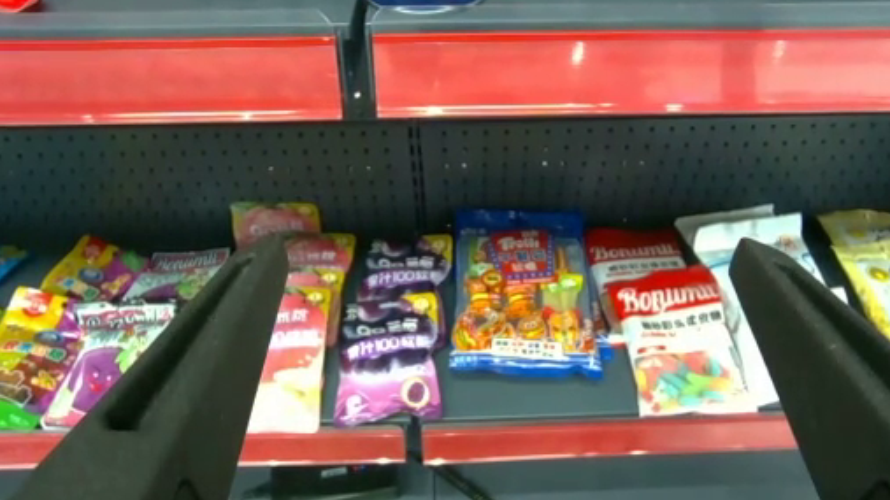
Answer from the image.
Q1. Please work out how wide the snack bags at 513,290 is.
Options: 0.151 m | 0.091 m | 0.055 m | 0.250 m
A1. 0.151 m

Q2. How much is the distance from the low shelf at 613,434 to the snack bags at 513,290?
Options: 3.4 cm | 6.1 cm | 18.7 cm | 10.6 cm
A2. 18.7 cm

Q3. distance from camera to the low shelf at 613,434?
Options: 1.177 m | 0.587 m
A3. 0.587 m

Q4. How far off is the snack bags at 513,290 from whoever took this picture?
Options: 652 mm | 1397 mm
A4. 652 mm

